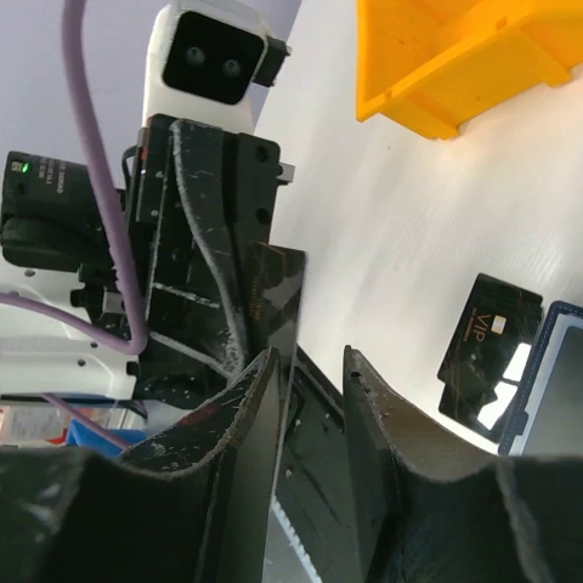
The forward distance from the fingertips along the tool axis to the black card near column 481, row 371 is 90 mm.
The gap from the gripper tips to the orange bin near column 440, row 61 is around 240 mm.
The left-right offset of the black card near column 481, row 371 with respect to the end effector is 113 mm to the right.
